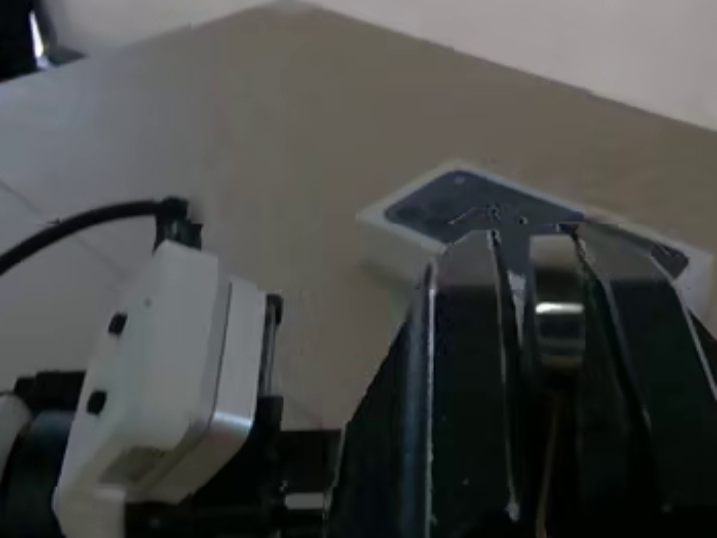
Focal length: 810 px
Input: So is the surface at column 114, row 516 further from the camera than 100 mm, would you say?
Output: Yes.
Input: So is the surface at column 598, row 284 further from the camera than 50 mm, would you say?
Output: Yes.
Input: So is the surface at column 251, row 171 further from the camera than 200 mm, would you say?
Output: Yes.
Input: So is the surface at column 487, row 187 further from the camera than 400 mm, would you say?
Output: Yes.
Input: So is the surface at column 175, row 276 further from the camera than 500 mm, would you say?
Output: No.
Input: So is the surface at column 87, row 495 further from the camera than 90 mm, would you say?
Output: Yes.
